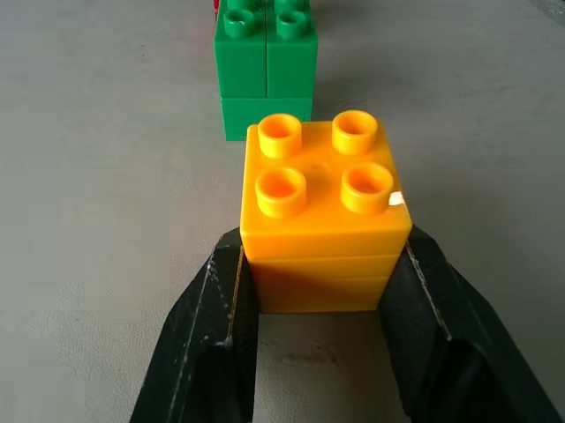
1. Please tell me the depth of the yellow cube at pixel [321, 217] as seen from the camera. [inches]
Approximately 2.6 inches.
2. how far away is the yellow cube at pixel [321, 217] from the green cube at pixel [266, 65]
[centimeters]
Approximately 6.6 centimeters.
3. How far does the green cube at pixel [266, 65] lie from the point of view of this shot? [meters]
Approximately 0.110 meters.
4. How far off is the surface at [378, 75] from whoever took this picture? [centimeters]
Approximately 16.0 centimeters.
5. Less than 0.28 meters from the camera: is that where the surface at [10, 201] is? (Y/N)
Y.
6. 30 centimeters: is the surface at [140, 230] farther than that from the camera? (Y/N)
N.
